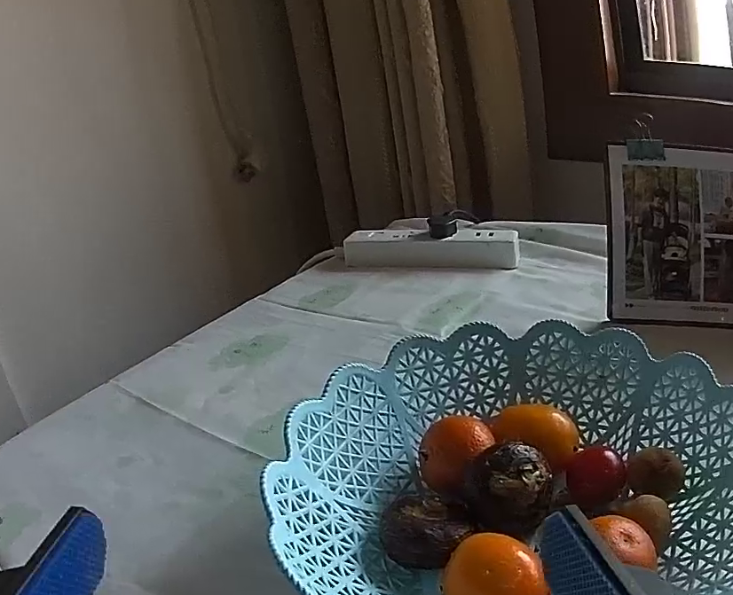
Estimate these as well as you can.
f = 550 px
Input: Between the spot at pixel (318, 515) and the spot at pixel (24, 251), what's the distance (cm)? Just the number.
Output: 57.6
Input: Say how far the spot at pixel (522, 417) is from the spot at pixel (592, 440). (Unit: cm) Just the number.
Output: 4.9
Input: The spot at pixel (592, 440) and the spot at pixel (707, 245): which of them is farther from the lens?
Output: spot at pixel (707, 245)
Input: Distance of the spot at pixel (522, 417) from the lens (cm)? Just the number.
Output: 24.9
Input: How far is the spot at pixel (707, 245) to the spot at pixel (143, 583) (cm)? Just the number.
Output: 45.3
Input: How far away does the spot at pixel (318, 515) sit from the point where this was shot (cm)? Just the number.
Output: 21.0
